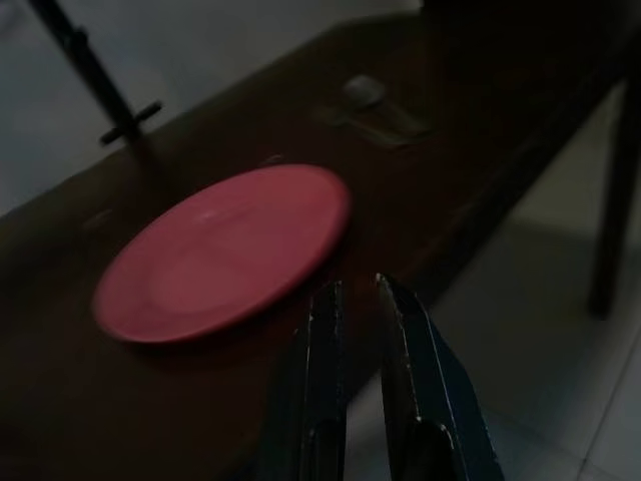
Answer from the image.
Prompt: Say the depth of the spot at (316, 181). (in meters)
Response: 0.352 meters

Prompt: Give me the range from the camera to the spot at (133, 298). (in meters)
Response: 0.313 meters

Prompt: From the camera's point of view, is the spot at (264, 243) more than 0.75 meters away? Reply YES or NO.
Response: NO

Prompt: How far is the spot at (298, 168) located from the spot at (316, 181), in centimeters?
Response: 3.6 centimeters

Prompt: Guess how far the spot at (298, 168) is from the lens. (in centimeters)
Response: 38.0 centimeters

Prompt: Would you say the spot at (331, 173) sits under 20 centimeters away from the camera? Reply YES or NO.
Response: NO

